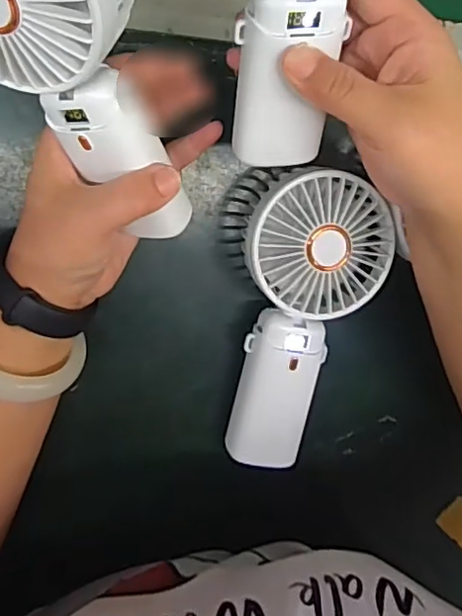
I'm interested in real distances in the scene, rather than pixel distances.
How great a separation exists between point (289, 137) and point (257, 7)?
0.07 m

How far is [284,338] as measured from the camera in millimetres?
362

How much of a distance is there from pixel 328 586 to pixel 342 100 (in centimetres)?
20.7

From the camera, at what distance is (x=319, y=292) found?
0.35m

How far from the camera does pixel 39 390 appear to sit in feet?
1.01

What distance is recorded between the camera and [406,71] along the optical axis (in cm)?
22.8

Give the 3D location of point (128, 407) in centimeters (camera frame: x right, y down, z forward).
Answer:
(-6.4, 5.3, 36.8)

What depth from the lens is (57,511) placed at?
0.36 metres

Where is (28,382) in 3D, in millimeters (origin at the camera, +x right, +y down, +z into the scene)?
(-104, 33, 302)

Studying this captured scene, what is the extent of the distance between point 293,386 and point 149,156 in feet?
0.60

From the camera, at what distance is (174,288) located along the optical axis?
365 millimetres

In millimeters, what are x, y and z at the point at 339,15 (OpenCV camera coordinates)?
(48, -127, 225)

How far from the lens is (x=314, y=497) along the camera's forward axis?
17.41 inches

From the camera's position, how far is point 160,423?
0.38 metres

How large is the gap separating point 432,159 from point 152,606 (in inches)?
8.68

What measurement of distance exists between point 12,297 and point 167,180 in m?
0.10

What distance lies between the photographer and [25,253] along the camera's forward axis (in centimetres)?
27.3

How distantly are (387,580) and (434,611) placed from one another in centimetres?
2.0
